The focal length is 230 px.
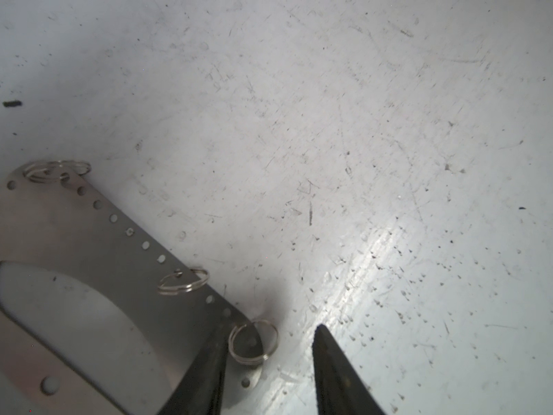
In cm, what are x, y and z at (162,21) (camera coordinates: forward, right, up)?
(12.5, -6.3, 9.6)

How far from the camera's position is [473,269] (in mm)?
137

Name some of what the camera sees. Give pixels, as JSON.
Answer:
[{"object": "keyring", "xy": [46, 172]}]

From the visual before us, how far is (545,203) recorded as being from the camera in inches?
5.79

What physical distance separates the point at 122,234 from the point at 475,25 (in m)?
0.24

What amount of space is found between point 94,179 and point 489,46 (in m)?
0.24

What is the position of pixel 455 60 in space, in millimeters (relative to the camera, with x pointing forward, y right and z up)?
(147, 111, 86)

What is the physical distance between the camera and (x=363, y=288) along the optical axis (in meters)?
0.13

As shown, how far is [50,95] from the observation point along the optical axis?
114 millimetres

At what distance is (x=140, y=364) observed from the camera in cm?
11.1

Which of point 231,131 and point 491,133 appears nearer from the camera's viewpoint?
point 231,131

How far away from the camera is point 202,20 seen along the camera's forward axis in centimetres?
12.8

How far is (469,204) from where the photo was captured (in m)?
0.14

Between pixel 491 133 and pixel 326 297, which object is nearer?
pixel 326 297

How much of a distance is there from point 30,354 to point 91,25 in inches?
6.13

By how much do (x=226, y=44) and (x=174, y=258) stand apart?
11.3 cm

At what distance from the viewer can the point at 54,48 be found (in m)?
0.12
